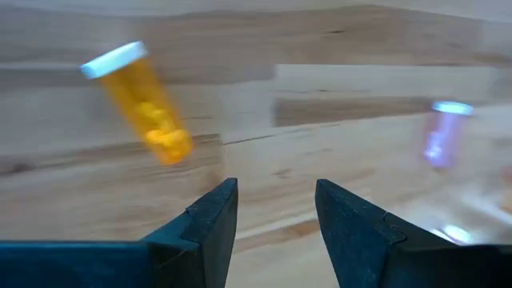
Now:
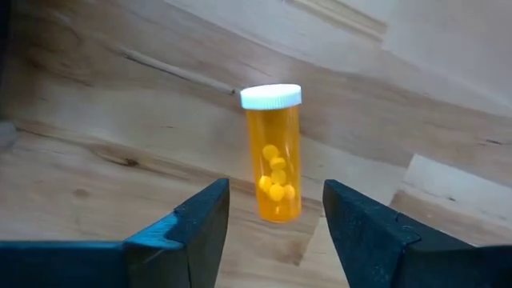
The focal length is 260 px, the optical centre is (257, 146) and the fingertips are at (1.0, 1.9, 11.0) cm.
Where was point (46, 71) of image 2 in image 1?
out of view
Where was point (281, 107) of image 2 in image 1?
[125, 65]
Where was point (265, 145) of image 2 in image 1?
[135, 104]
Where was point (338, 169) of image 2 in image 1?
[215, 101]
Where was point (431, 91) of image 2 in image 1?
[267, 6]
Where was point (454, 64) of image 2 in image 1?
out of view
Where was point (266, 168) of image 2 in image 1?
[148, 124]
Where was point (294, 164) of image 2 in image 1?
[169, 110]
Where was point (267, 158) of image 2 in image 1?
[144, 115]
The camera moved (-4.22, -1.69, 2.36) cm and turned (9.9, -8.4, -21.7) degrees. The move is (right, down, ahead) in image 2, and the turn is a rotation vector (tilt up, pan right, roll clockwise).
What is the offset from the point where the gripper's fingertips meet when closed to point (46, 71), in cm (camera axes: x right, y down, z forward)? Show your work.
Match in image 1: out of view, so can't triangulate
Depth by eye: about 11.6 cm
Right of the camera = (x - centre x) * depth / focal length = (46 - 257) * 11.6 / 260 = -9.4 cm
Down from the camera = (y - centre y) * depth / focal length = (71 - 146) * 11.6 / 260 = -3.3 cm
Offset = (right, down, depth) - fingertips = (-9.4, -3.3, 11.6) - (1.0, 1.9, 11.0) = (-10.4, -5.2, 0.6) cm
Would closing now pinch that exact spot? no
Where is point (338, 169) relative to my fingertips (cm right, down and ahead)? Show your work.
Match in image 1: (215, 101)
Lens distortion: small
Without the rotation = (215, 101) rotated by (-9.9, 8.4, 21.7) degrees = (264, 141)
Parallax in x = 264 - 338 = -74 px
Pixels from centre = 264 - 257 = 7 px
Depth = (focal length * move right - pixels from centre * move ahead) / parallax = (260 * (-4.22) - 7 * 2.36) / (-74) = (-1097.2 - 16.52) / (-74) = -1113.72 / (-74) = 15.1 cm
Right of the camera = (x - centre x) * depth / focal length = (338 - 257) * 15.1 / 260 = 4.7 cm
Down from the camera = (y - centre y) * depth / focal length = (169 - 146) * 15.1 / 260 = 1.3 cm
Offset = (right, down, depth) - fingertips = (4.7, 1.3, 15.1) - (1.0, 1.9, 11.0) = (3.7, -0.6, 4.1) cm
Would closing now pinch that exact spot? no
